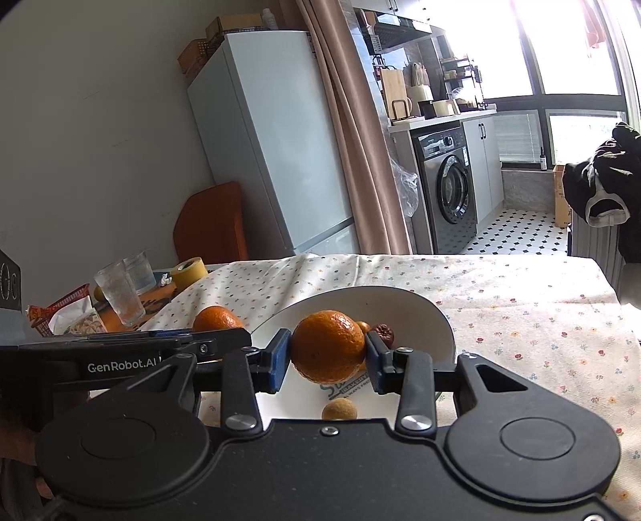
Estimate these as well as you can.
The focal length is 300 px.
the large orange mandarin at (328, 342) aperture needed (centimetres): 3.1
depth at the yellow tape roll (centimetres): 58.0
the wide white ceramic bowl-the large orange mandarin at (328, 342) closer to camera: large orange mandarin
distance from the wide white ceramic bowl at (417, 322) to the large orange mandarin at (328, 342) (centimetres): 17.6
